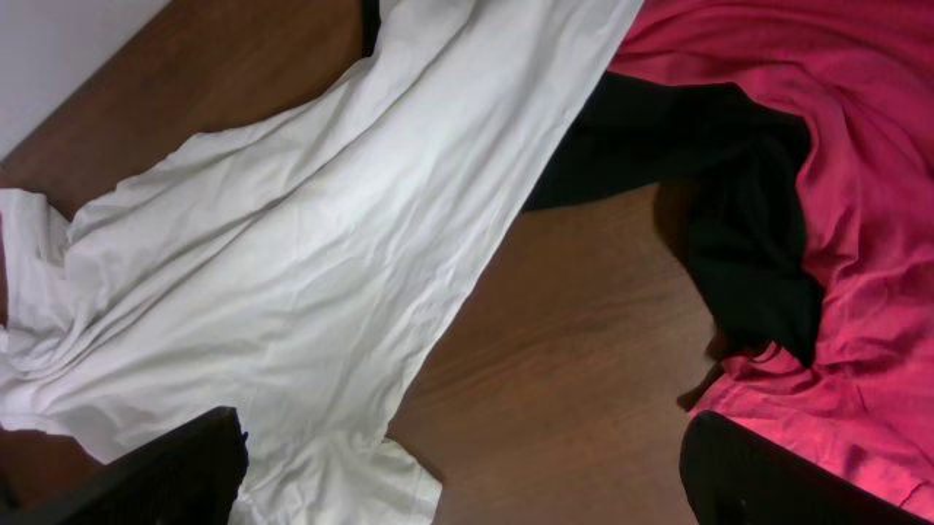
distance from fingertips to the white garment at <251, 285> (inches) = 15.1
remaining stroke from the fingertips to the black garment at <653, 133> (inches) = 10.2
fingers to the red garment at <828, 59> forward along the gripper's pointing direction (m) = 0.230
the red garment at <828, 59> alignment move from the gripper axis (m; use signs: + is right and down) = 0.213, -0.065
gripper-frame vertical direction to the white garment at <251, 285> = down
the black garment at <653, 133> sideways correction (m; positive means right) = 0.128
